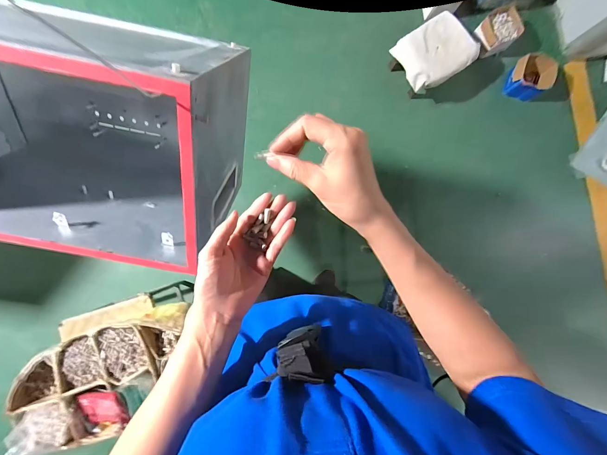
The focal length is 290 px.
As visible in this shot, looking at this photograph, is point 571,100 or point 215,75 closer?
point 215,75

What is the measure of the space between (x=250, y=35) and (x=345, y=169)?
1.448 meters

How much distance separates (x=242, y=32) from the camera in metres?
1.353

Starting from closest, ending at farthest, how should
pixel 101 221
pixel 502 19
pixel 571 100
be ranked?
pixel 101 221
pixel 502 19
pixel 571 100

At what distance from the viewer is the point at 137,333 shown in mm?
799

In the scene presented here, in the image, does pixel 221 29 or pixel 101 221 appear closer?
pixel 101 221

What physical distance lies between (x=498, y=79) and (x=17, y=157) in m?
1.833

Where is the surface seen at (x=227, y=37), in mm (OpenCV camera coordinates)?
(-354, -888, 1345)

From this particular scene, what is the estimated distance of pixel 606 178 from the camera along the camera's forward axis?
665 mm

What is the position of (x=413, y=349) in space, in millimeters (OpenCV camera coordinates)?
(151, 167, 404)

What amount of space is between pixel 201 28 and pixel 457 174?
151.0 centimetres

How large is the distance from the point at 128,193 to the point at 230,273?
0.637 metres

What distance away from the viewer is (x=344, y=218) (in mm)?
272

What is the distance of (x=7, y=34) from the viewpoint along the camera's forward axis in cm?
36.0

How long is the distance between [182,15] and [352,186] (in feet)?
5.064

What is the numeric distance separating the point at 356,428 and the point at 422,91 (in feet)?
4.901

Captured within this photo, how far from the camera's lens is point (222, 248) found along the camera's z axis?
316 millimetres

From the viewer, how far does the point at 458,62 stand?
1.187m

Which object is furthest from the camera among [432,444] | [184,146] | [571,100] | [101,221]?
[571,100]

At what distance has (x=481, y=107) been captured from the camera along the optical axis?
58.62 inches

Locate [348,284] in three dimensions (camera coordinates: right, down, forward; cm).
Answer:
(19.6, 24.9, 128.2)

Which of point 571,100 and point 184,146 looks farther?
point 571,100

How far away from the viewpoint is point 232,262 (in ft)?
1.059
